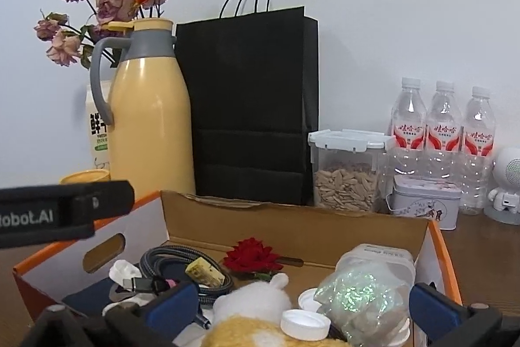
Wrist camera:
Measured from the camera, the farther of the small white robot speaker and the white bottle cap seen at [304, 325] is the small white robot speaker.
Looking through the camera, the cardboard box is about 13.8 inches away.
From one end to the other, the white bottle cap seen at [304, 325] is roughly 1.1 inches.
